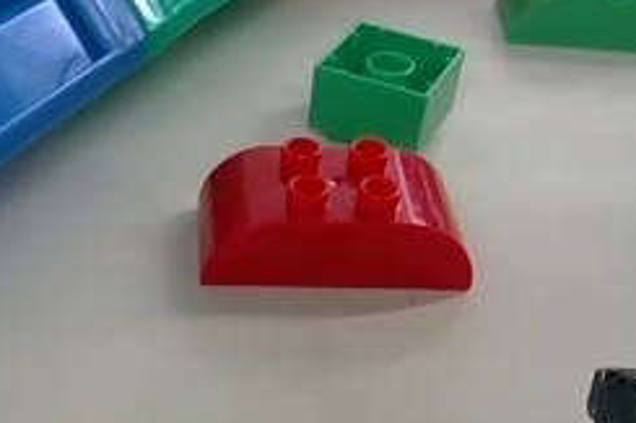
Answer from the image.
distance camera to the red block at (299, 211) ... 0.228 metres
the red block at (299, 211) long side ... 0.058 metres
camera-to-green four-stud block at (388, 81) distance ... 0.275 metres
